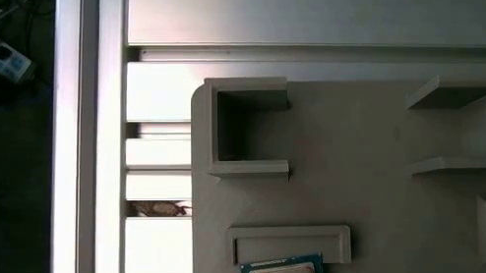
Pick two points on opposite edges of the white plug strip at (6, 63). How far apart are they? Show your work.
True size ≈ 7.2 cm
Edge pixels: (0, 73), (15, 50)
Size in pixels = √((15 - 0)² + (73 - 50)²) = 27 px
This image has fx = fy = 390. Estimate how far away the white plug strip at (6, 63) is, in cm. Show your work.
Distance from the camera = focal length · true size / size in pixels = 390 · 7.2 / 27 = 104.0 cm
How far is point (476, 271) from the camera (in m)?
0.191
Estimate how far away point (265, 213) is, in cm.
18.9
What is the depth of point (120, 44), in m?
0.198
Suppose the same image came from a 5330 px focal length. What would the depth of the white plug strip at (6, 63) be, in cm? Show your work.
Distance from the camera = focal length · true size / size in pixels = 5330 · 7.2 / 27 = 1421.3 cm
